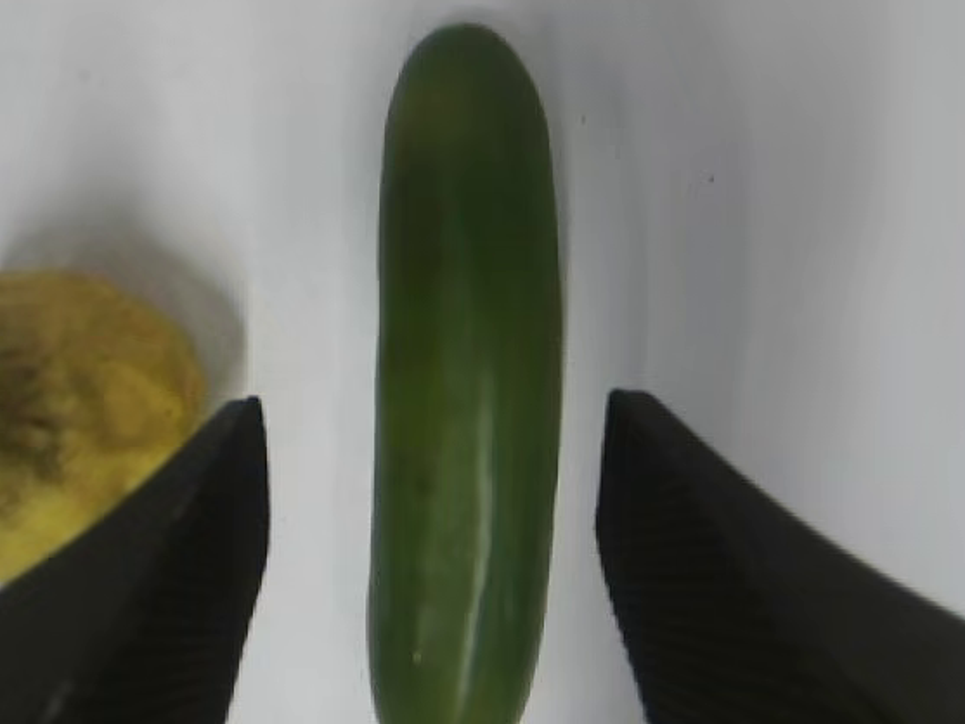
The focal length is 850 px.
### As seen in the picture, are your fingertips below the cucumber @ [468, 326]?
yes

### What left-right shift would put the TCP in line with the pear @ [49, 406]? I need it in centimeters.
7.6 centimeters to the left

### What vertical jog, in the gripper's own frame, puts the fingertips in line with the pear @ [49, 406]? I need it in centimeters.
2.2 centimeters down

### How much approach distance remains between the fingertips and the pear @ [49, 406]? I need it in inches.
1.9 inches

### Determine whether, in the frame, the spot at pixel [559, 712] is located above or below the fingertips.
below

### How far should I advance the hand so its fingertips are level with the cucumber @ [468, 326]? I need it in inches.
2.4 inches

